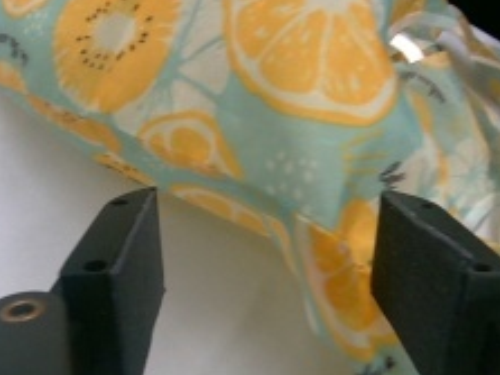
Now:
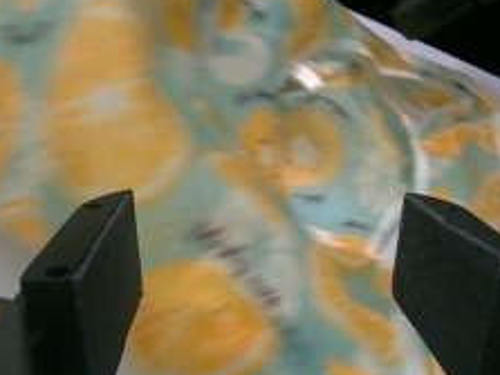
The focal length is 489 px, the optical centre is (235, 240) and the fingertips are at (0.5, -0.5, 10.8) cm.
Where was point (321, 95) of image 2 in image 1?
[419, 72]
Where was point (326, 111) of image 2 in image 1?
[420, 90]
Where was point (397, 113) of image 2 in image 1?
[483, 107]
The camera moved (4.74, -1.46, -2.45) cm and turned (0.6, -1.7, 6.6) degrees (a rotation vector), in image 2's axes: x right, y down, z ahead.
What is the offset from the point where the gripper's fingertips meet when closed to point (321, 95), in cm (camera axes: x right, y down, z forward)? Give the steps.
Same point in image 1: (419, 72)
Lens distortion: small
Without the rotation = (419, 72) rotated by (-0.6, 1.7, -6.6) degrees = (414, 55)
Parallax in x = 414 - 321 = 93 px
Pixels from centre = 414 - 235 = 179 px
Depth = (focal length × move right - pixels from centre × move ahead) / parallax = (489 × 4.74 - 179 × (-2.45)) / 93 = (2317.86 - (-438.55)) / 93 = 2756.41 / 93 = 29.6 cm
Right of the camera = (x - centre x) × depth / focal length = (321 - 235) × 29.6 / 489 = 5.2 cm
Down from the camera = (y - centre y) × depth / focal length = (95 - 240) × 29.6 / 489 = -8.8 cm
Offset = (right, down, depth) - fingertips = (5.2, -8.8, 29.6) - (0.5, -0.5, 10.8) = (4.7, -8.3, 18.8) cm
Between the fingers? no
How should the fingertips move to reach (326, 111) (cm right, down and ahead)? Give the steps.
Same point in image 1: (420, 90)
Lens distortion: small
Without the rotation = (420, 90) rotated by (-0.6, 1.7, -6.6) degrees = (418, 73)
Parallax in x = 418 - 326 = 92 px
Pixels from centre = 418 - 235 = 183 px
Depth = (focal length × move right - pixels from centre × move ahead) / parallax = (489 × 4.74 - 183 × (-2.45)) / 92 = (2317.86 - (-448.35)) / 92 = 2766.21 / 92 = 30.1 cm
Right of the camera = (x - centre x) × depth / focal length = (326 - 235) × 30.1 / 489 = 5.6 cm
Down from the camera = (y - centre y) × depth / focal length = (111 - 240) × 30.1 / 489 = -7.9 cm
Offset = (right, down, depth) - fingertips = (5.6, -7.9, 30.1) - (0.5, -0.5, 10.8) = (5.1, -7.4, 19.3) cm
Between the fingers? no
